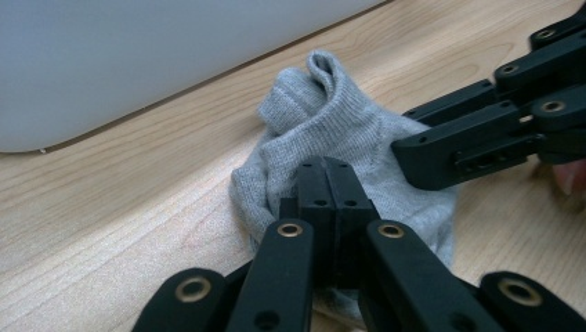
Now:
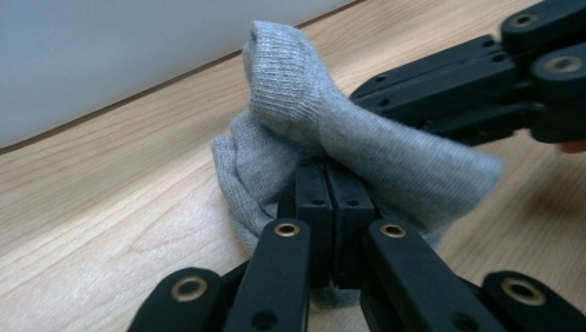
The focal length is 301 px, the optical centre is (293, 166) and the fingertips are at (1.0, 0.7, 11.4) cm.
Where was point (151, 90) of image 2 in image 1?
[189, 90]
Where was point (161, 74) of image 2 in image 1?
[200, 73]
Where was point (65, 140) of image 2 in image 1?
[110, 138]
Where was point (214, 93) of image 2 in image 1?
[251, 93]
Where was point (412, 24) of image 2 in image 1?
[436, 26]
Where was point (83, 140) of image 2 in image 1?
[127, 139]
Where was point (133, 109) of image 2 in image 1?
[173, 108]
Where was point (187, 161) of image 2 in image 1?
[230, 159]
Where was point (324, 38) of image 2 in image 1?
[352, 39]
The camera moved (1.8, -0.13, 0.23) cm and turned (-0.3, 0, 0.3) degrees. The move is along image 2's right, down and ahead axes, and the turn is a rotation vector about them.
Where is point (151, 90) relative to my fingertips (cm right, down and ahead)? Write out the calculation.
Same point in image 1: (189, 90)
Lens distortion: small
Without the rotation = (189, 90) rotated by (0.3, 0, -0.3) degrees = (188, 89)
Parallax in x = 188 - 151 = 37 px
Pixels from centre = 188 - 293 = -105 px
Depth = (focal length × move right - pixels from centre × move ahead) / parallax = (301 × 1.8 - (-105) × 0.23) / 37 = (541.8 - (-24.15)) / 37 = 565.95 / 37 = 15.3 cm
Right of the camera = (x - centre x) × depth / focal length = (151 - 293) × 15.3 / 301 = -7.2 cm
Down from the camera = (y - centre y) × depth / focal length = (90 - 166) × 15.3 / 301 = -3.9 cm
Offset = (right, down, depth) - fingertips = (-7.2, -3.9, 15.3) - (1.0, 0.7, 11.4) = (-8.2, -4.6, 3.9) cm
Between the fingers? no
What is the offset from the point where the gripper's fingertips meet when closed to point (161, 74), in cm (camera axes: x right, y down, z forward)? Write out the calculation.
Same point in image 1: (200, 73)
Lens distortion: small
Without the rotation = (200, 73) rotated by (0.3, 0, -0.3) degrees = (199, 72)
Parallax in x = 199 - 161 = 38 px
Pixels from centre = 199 - 293 = -94 px
Depth = (focal length × move right - pixels from centre × move ahead) / parallax = (301 × 1.8 - (-94) × 0.23) / 38 = (541.8 - (-21.62)) / 38 = 563.42 / 38 = 14.8 cm
Right of the camera = (x - centre x) × depth / focal length = (161 - 293) × 14.8 / 301 = -6.5 cm
Down from the camera = (y - centre y) × depth / focal length = (74 - 166) × 14.8 / 301 = -4.5 cm
Offset = (right, down, depth) - fingertips = (-6.5, -4.5, 14.8) - (1.0, 0.7, 11.4) = (-7.5, -5.2, 3.4) cm
Between the fingers? no
